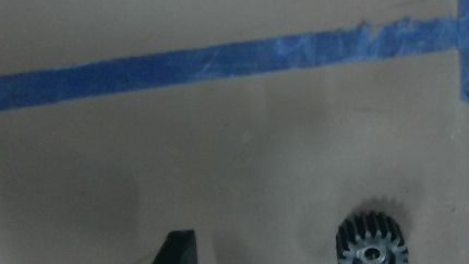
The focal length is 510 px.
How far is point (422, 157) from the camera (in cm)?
15.7
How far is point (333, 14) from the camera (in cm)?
14.2
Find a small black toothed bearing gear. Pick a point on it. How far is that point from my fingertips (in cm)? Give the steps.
Where the fingertips would meet: at (347, 239), depth ~ 16.0 cm
Small black toothed bearing gear: at (372, 249), depth ~ 15.9 cm
Ahead = object depth - fingertip depth = 15.9 - 16.0 = -0.1 cm
Right of the fingertips ~ 0.8 cm
Down from the fingertips ~ 0.3 cm
Straight-line distance = sqrt(ahead**2 + right**2 + down**2) = sqrt((-0.1)**2 + 0.8**2 + 0.3**2) = 0.9 cm
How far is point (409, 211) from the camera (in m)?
0.16
